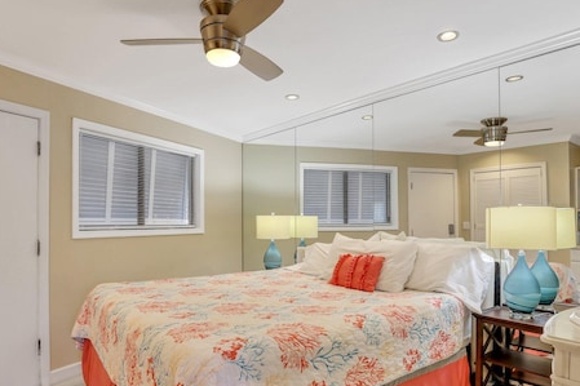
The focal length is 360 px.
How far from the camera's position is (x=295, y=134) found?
435 centimetres

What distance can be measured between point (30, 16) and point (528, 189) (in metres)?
3.47

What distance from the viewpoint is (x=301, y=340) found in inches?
62.0

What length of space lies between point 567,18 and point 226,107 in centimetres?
283

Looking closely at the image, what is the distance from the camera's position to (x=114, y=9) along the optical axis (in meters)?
2.14

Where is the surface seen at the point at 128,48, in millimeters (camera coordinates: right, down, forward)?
(-1161, -1027, 2593)

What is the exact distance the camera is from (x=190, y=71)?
295 cm

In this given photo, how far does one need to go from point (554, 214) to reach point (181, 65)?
2.76m

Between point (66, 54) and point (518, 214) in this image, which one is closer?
point (518, 214)

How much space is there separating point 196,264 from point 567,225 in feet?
11.4

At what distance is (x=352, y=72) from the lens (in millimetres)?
3028

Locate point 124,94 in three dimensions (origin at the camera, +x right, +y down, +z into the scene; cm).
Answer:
(-159, -93, 344)

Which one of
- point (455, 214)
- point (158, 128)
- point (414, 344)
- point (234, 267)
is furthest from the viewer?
point (234, 267)

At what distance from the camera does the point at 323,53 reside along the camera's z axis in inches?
106

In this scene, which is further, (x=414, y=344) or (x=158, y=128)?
(x=158, y=128)

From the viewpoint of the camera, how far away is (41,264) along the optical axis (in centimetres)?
280

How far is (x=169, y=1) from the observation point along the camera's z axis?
2.07 metres

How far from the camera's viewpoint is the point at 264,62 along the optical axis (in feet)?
7.19

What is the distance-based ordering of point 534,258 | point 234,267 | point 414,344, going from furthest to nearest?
point 234,267 → point 534,258 → point 414,344

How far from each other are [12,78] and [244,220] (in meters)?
2.87

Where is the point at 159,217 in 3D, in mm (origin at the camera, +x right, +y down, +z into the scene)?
(-1455, 282, 3899)

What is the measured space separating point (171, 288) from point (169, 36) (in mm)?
1764

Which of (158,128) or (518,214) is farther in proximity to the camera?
(158,128)
